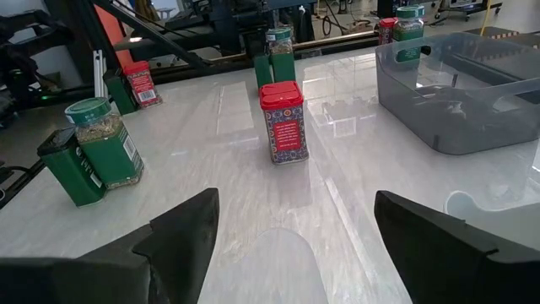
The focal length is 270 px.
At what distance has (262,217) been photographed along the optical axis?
0.267 metres

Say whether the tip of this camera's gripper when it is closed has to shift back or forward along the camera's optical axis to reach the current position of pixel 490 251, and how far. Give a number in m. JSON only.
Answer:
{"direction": "back", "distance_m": 0.049}

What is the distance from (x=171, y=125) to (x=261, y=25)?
0.327 metres

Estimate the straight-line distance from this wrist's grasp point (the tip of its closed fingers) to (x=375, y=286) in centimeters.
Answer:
13.4

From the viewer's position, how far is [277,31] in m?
0.507

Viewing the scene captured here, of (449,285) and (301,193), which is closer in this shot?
(449,285)

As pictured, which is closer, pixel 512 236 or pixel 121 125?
pixel 512 236

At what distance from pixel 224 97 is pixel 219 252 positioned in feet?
1.189

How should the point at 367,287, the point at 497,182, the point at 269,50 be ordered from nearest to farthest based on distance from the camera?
the point at 367,287 → the point at 497,182 → the point at 269,50

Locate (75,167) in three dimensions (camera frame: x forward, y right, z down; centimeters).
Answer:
(31.0, -22.3, 1.6)

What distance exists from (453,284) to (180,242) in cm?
6.9

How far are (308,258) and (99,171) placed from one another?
10.75 inches

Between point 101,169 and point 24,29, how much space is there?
29.54 inches

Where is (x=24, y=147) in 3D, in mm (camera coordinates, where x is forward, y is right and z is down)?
(521, -473, -11)

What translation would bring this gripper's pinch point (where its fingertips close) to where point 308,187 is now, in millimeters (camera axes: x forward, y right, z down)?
(184, 29, 18)

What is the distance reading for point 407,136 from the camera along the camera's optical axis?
344 millimetres

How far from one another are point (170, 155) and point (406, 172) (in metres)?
0.301

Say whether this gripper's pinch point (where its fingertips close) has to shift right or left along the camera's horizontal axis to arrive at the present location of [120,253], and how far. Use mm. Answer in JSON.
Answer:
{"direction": "left", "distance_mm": 43}

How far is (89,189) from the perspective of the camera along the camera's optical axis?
32.1cm

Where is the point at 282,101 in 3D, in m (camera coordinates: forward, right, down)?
(0.318, 0.012, -0.059)

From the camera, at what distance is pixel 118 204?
0.314 m

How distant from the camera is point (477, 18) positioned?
3711mm

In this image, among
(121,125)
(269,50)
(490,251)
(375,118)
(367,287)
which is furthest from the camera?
(269,50)

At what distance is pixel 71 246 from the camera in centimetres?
27.0

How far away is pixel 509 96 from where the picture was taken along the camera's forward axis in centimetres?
26.7

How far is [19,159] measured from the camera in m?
0.476

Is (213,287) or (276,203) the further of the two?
(276,203)
